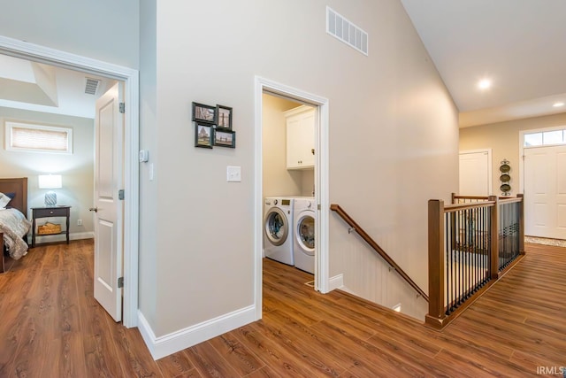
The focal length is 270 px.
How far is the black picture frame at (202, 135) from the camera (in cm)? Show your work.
Edge pixels: (204, 123), (204, 148)
Actual size ≈ 17.6 cm
Apparent size = 148 - 123 = 25 px
Distance from the camera = focal length × actual size / apparent size = 270 × 17.6 / 25 = 190.1 cm
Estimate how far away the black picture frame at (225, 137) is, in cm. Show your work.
Edge pixels: (213, 138), (235, 138)
Actual size ≈ 16.5 cm
Apparent size = 235 - 213 = 22 px
Distance from the camera = focal length × actual size / apparent size = 270 × 16.5 / 22 = 202.5 cm
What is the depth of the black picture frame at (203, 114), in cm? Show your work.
Edge pixels: (191, 113), (216, 113)
Actual size ≈ 17.2 cm
Apparent size = 216 - 191 = 25 px
Distance from the camera = focal length × actual size / apparent size = 270 × 17.2 / 25 = 185.8 cm
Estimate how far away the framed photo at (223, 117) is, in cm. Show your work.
Edge pixels: (224, 105), (223, 129)
Actual size ≈ 17.3 cm
Apparent size = √((224 - 223)² + (129 - 105)²) = 24 px
Distance from the camera = focal length × actual size / apparent size = 270 × 17.3 / 24 = 194.6 cm
